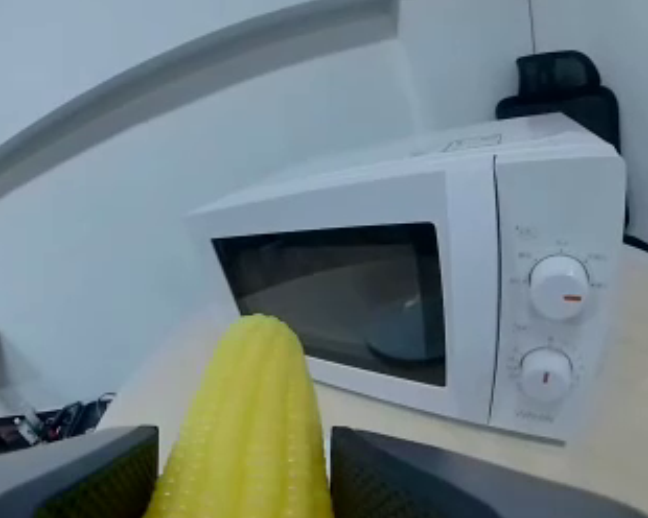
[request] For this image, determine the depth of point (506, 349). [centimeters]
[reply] 23.7 centimeters
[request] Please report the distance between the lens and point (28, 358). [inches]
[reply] 49.3 inches
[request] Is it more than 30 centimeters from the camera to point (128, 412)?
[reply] Yes
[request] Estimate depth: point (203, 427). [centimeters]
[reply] 7.7 centimeters
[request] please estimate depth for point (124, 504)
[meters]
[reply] 0.056 meters
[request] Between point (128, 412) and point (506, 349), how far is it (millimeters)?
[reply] 517 millimeters
